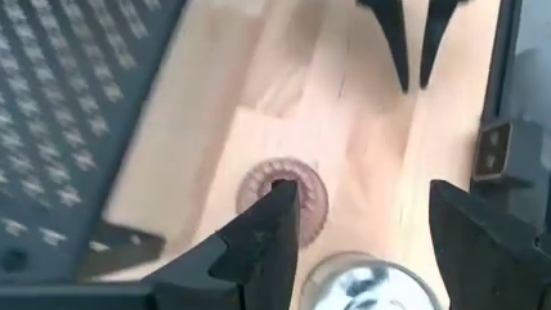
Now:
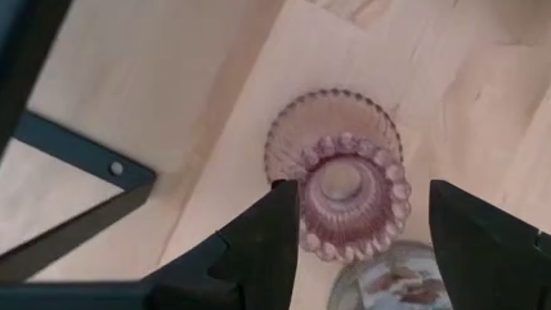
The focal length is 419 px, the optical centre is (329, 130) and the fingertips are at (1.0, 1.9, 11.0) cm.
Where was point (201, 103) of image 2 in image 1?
[189, 187]
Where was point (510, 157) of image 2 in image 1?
[396, 185]
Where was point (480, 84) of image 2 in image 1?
[366, 142]
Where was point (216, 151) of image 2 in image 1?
[203, 219]
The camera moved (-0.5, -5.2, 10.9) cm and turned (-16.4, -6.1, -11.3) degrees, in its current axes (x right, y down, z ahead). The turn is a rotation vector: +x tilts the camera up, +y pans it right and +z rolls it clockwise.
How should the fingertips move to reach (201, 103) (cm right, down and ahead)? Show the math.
In image 1: (189, 187)
Lens distortion: small
Corrected for the turn = (189, 187) rotated by (16.4, 6.1, 11.3) degrees = (239, 43)
Parallax in y = 43 - 103 = -60 px
Pixels from centre = 43 - 130 = -87 px
Depth = (focal length * move down - pixels from centre * move ahead) / parallax = (419 * (-5.2) - (-87) * 10.9) / (-60) = (-2178.8 - (-948.3)) / (-60) = -1230.5 / (-60) = 20.5 cm
Right of the camera = (x - centre x) * depth / focal length = (201 - 329) * 20.5 / 419 = -6.3 cm
Down from the camera = (y - centre y) * depth / focal length = (103 - 130) * 20.5 / 419 = -1.3 cm
Offset = (right, down, depth) - fingertips = (-6.3, -1.3, 20.5) - (1.0, 1.9, 11.0) = (-7.3, -3.2, 9.5) cm
Between the fingers? no
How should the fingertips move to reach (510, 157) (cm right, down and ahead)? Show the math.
In image 1: (396, 185)
Lens distortion: small
Corrected for the turn = (396, 185) rotated by (16.4, 6.1, 11.3) degrees = (442, 82)
Parallax in y = 82 - 157 = -75 px
Pixels from centre = 82 - 130 = -48 px
Depth = (focal length * move down - pixels from centre * move ahead) / parallax = (419 * (-5.2) - (-48) * 10.9) / (-75) = (-2178.8 - (-523.2)) / (-75) = -1655.6 / (-75) = 22.1 cm
Right of the camera = (x - centre x) * depth / focal length = (510 - 329) * 22.1 / 419 = 9.5 cm
Down from the camera = (y - centre y) * depth / focal length = (157 - 130) * 22.1 / 419 = 1.4 cm
Offset = (right, down, depth) - fingertips = (9.5, 1.4, 22.1) - (1.0, 1.9, 11.0) = (8.5, -0.5, 11.1) cm
Between the fingers? no
